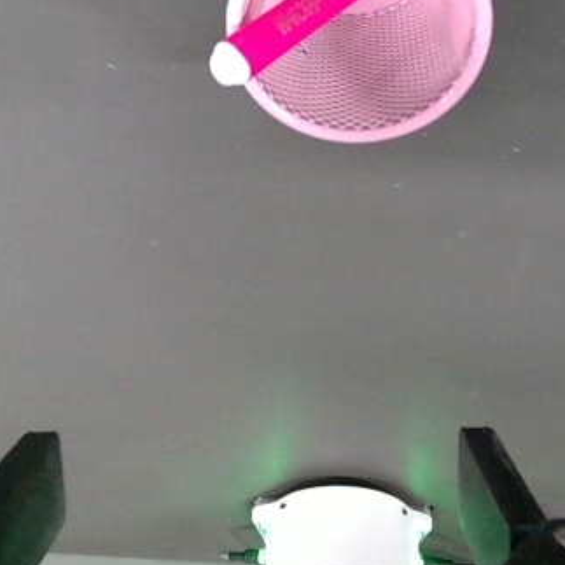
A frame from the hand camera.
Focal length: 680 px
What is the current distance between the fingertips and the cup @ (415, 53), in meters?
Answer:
0.182 meters
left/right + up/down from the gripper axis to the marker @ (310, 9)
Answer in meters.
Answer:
right: 0.012 meters; up: 0.128 meters
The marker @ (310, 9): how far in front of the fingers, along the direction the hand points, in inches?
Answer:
3.3 inches
